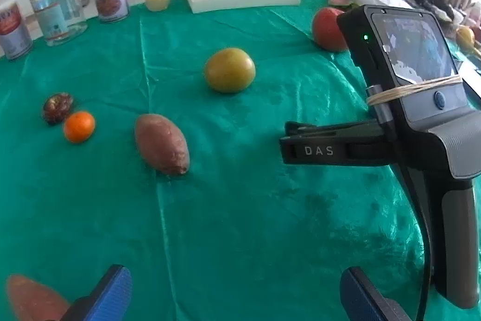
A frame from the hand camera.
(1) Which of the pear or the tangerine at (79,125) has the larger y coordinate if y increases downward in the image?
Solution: The tangerine.
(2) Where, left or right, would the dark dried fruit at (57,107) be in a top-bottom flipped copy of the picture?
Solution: Left.
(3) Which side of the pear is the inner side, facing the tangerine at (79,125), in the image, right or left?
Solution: Left.
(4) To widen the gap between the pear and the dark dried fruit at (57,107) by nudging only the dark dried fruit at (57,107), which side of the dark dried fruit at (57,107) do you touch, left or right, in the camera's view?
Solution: Right.
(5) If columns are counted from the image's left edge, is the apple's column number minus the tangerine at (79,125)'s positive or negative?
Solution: Positive.
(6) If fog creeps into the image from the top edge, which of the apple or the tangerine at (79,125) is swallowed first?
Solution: The apple.
